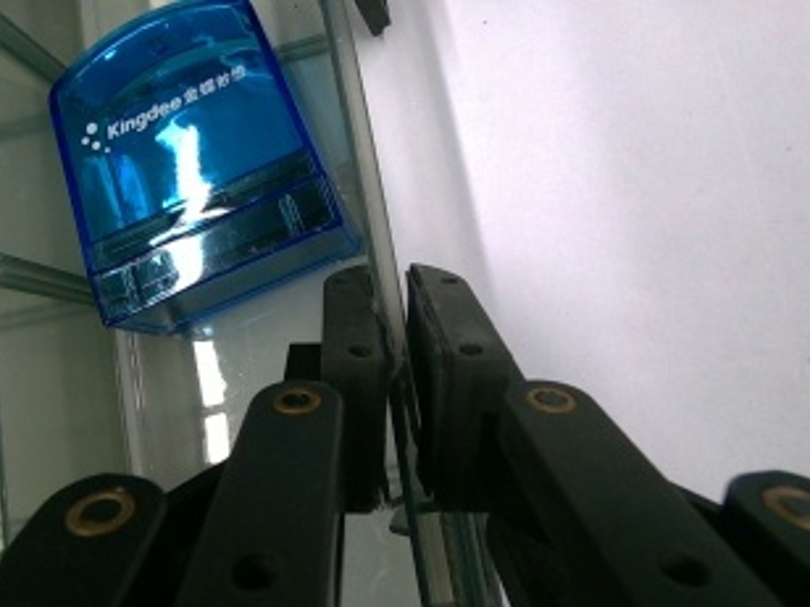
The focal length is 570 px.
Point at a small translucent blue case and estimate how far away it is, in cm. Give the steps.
Pixel: (206, 203)
Edge pixels: (76, 208), (298, 113)
Apparent size = √((298 - 76)² + (208 - 113)²) = 241 px
Actual size ≈ 4.8 cm
Depth = focal length · actual size / apparent size = 570 · 4.8 / 241 = 11.4 cm
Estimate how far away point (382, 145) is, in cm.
12.7
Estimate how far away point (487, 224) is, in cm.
12.1
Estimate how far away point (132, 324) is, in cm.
11.2
